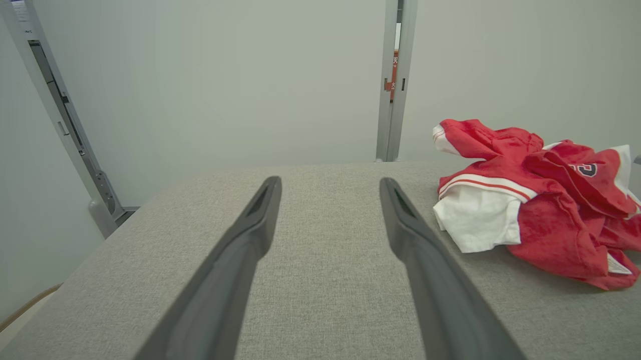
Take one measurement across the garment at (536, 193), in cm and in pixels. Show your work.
Real size: about 11.8 cm
Edges: (525, 261), (545, 146)
Size in pixels = sqrt((545 - 525)^2 + (261 - 146)^2) = 117 px
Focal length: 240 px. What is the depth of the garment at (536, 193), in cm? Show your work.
Depth = focal length * real size / size in pixels = 240 * 11.8 / 117 = 24.2 cm
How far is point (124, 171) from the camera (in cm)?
83.1
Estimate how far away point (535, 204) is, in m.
0.23
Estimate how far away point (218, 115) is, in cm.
74.9
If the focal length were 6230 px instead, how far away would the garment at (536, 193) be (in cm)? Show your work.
Depth = focal length * real size / size in pixels = 6230 * 11.8 / 117 = 628.3 cm
